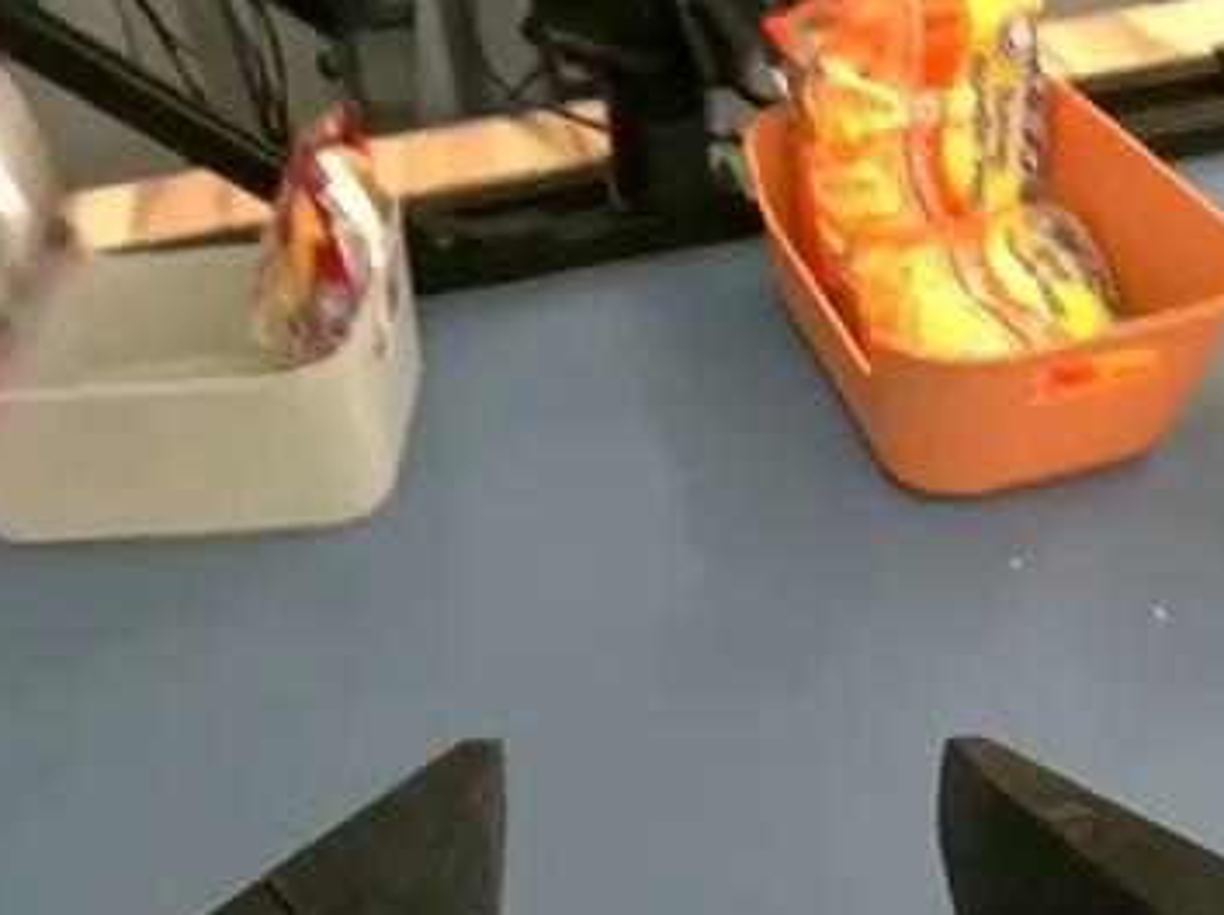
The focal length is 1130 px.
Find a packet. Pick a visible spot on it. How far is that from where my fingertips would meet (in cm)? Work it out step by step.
Where the fingertips would meet: pixel (751, 796), depth: about 10.9 cm
Packet: pixel (327, 247), depth: about 41.1 cm
Forward = object depth - fingertip depth = 41.1 - 10.9 = 30.2 cm
Right of the fingertips: about -12.5 cm
Down from the fingertips: about -14.8 cm
Total distance = sqrt(forward^2 + right^2 + down^2) = sqrt(30.2^2 + (-12.5)^2 + (-14.8)^2) = 35.9 cm
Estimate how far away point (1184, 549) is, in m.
0.410
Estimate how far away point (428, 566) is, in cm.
44.1
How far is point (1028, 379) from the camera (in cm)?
38.0
